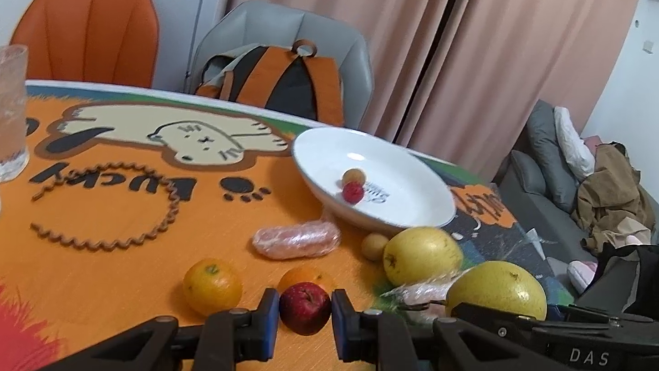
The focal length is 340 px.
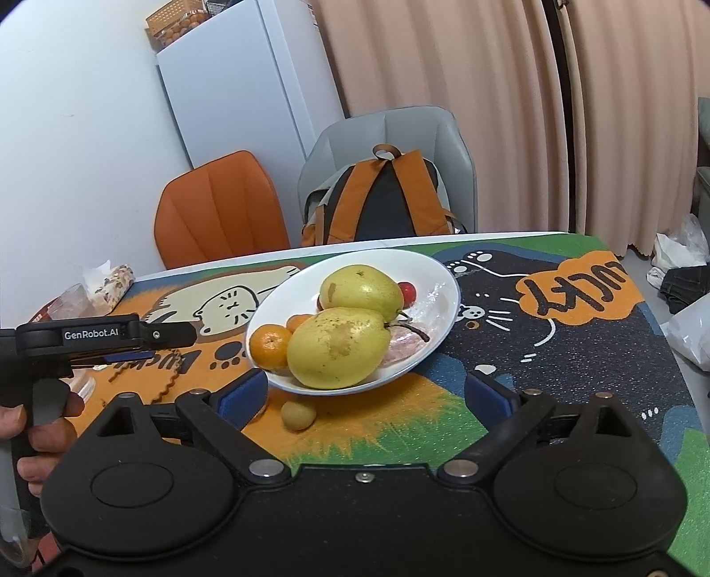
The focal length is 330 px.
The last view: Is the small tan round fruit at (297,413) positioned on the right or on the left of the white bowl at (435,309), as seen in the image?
Left

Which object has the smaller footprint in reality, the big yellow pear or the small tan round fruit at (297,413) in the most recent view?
The small tan round fruit

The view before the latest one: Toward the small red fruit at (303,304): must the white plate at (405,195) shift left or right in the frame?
Left

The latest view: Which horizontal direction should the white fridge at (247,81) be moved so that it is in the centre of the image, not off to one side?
Right

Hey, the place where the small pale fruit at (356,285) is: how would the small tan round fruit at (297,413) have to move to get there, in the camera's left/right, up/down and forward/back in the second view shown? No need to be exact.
Right by 4 centimetres, up by 10 centimetres and forward by 5 centimetres

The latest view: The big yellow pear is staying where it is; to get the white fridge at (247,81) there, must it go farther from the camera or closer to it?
Closer

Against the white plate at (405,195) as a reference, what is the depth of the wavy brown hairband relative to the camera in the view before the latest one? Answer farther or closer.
Closer

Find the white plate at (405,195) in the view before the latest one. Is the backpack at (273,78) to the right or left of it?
Left

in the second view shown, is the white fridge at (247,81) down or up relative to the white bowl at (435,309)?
Up

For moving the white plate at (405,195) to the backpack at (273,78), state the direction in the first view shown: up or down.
Up

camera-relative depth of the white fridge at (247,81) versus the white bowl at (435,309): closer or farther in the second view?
Farther

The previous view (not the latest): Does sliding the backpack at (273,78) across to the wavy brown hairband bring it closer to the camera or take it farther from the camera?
Closer

